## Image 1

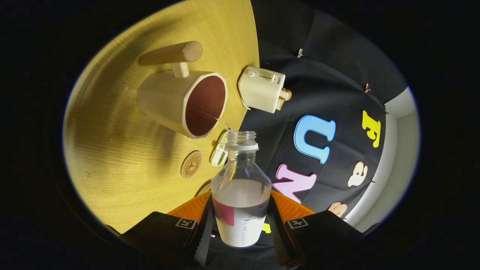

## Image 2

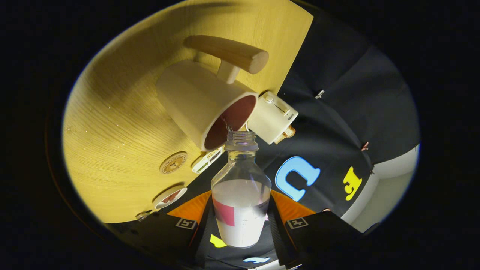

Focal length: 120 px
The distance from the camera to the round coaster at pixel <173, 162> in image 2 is 25.8cm.
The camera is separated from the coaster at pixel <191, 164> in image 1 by 28.6cm.
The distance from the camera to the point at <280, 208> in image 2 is 9.2cm.
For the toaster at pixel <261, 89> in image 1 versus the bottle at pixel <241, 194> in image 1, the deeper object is the toaster.
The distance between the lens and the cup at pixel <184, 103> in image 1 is 7.5cm.
